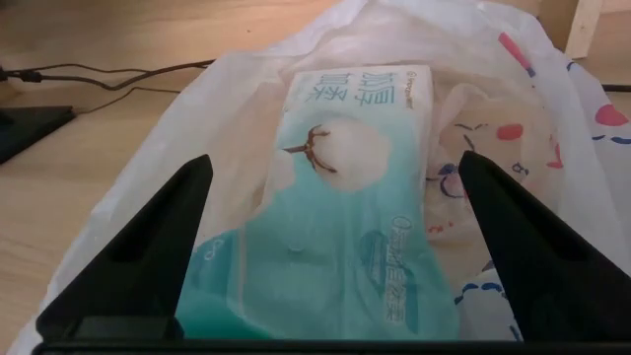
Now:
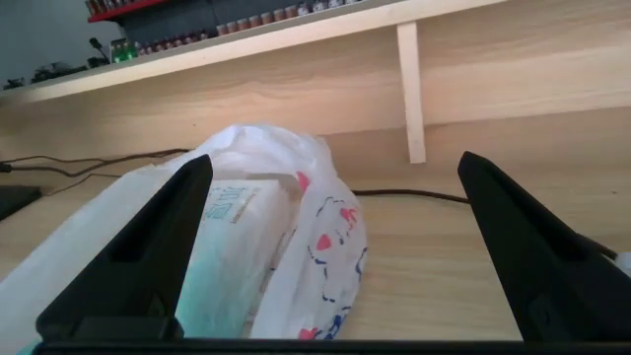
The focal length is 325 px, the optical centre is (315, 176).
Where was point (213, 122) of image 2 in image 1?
[282, 20]
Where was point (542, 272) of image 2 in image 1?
on the gripper
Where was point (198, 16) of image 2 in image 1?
out of view
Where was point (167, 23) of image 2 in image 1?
out of view
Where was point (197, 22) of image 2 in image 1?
out of view
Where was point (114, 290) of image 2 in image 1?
on the gripper
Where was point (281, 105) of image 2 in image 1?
out of view
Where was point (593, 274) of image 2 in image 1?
on the gripper
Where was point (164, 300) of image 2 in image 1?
on the gripper
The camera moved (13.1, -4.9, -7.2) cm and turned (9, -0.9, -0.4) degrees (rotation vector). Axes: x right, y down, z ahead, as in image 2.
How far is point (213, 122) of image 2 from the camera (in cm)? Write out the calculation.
Same point in image 1: (282, 20)
Lens distortion: small
Without the rotation = (282, 20) rotated by (-9, 0.9, 0.4) degrees = (290, 79)
Shift in x = 290 − 213 = 77 px
Pixels from centre = 290 − 315 = -25 px
Depth = (focal length × move right − pixels from centre × move ahead) ÷ shift = (325 × 13.1 − (-25) × (-7.2)) ÷ 77 = (4257.5 − 180) ÷ 77 = 4077.5 ÷ 77 = 53.0 cm
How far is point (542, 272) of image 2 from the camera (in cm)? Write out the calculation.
Same point in image 1: it moves with the camera, so can't triangulate
Depth ≈ 7.7 cm
